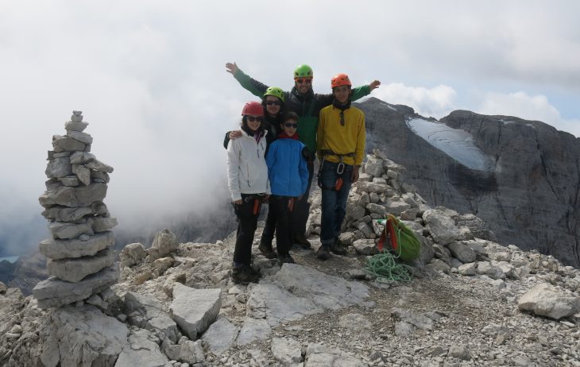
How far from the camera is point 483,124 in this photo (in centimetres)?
4166

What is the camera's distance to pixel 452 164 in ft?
128

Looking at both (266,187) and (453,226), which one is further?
(453,226)

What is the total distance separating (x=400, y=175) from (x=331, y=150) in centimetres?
491

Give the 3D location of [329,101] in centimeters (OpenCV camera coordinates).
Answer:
(73, -153, 734)

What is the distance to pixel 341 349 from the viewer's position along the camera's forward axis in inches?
199

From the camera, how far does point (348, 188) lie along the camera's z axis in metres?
7.57

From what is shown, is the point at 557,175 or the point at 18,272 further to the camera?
the point at 18,272

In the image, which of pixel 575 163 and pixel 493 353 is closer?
pixel 493 353

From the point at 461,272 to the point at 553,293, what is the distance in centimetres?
183

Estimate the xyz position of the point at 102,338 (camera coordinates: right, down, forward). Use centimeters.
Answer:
(-229, 189, 482)

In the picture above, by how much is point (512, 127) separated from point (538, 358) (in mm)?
41081

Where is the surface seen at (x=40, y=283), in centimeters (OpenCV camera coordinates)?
(-313, 126, 496)

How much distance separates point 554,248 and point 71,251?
4134cm

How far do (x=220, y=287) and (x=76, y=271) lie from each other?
2.42m

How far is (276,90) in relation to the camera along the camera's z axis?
6.65m

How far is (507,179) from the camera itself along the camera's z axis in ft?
128

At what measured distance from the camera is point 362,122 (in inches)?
286

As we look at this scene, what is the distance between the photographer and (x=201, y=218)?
151ft

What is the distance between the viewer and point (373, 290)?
6.84 m

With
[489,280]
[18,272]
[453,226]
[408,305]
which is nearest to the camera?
[408,305]

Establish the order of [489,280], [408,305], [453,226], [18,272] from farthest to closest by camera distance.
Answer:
[18,272] → [453,226] → [489,280] → [408,305]

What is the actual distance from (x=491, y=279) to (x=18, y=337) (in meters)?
8.00
